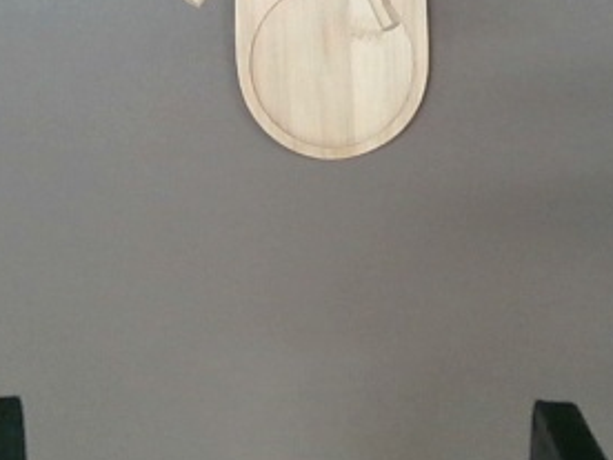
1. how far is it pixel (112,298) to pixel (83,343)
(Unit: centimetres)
4.4
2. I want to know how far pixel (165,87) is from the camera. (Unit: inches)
24.7
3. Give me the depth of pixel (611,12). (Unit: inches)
23.4
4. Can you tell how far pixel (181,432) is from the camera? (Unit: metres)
0.703
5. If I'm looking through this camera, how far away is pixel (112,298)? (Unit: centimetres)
67.4
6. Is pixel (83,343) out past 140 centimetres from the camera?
No
